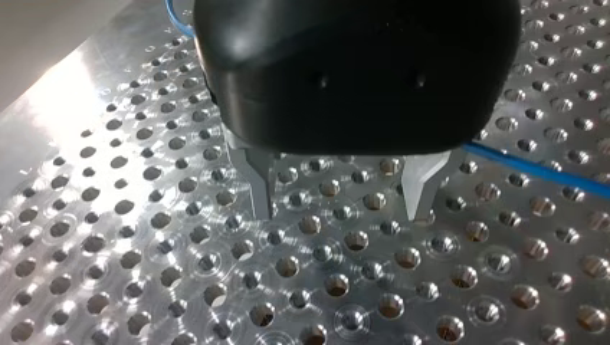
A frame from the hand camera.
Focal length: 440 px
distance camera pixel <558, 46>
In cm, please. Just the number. 22.4
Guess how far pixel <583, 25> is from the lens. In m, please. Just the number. 0.233
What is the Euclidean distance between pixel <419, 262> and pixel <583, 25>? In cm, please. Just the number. 17.1
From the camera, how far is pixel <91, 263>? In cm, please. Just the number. 17.7
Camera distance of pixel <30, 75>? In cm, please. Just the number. 26.7
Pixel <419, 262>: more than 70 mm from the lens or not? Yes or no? Yes
